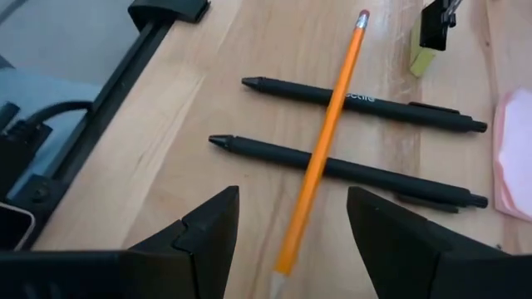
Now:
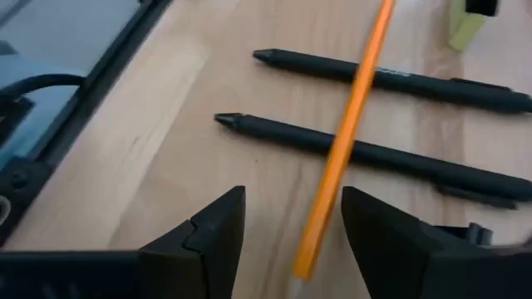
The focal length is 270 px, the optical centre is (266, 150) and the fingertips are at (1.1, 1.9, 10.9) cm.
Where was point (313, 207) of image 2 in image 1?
[293, 214]
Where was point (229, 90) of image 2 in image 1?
[222, 114]
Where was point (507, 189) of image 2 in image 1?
[452, 197]
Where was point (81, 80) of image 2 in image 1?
[89, 105]
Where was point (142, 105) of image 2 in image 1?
[145, 127]
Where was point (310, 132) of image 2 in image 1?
[291, 151]
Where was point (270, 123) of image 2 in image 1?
[257, 143]
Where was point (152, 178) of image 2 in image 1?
[157, 192]
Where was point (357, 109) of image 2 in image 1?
[330, 130]
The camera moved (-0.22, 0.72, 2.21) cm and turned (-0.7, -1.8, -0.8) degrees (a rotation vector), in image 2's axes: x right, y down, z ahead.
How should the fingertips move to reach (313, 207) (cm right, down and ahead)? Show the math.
In image 1: (293, 214)
Lens distortion: small, but there's too little parallax to triangulate reliably
Estimated depth ≈ 10.4 cm
Right of the camera = (x - centre x) · depth / focal length = (313 - 266) · 10.4 / 270 = 1.8 cm
Down from the camera = (y - centre y) · depth / focal length = (207 - 150) · 10.4 / 270 = 2.2 cm
From the fingertips = (right, down, depth) - fingertips = (1.8, 2.2, 10.4) - (1.1, 1.9, 10.9) = (0.7, 0.3, -0.5) cm
Between the fingers? yes
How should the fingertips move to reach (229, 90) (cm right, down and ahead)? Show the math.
In image 1: (222, 114)
Lens distortion: small
With the camera's turn undone = (222, 114) rotated by (0.7, 1.8, 0.8) degrees = (231, 110)
Shift in y = 110 - 90 = 20 px
Pixels from centre = 110 - 150 = -40 px
Depth = (focal length · move down - pixels from centre · move ahead) / shift = (270 · 0.72 - (-40) · 2.21) / 20 = (194.4 - (-88.4)) / 20 = 282.8 / 20 = 14.1 cm
Right of the camera = (x - centre x) · depth / focal length = (229 - 266) · 14.1 / 270 = -1.9 cm
Down from the camera = (y - centre y) · depth / focal length = (90 - 150) · 14.1 / 270 = -3.1 cm
From the fingertips = (right, down, depth) - fingertips = (-1.9, -3.1, 14.1) - (1.1, 1.9, 10.9) = (-3.0, -5.0, 3.2) cm
Between the fingers? no
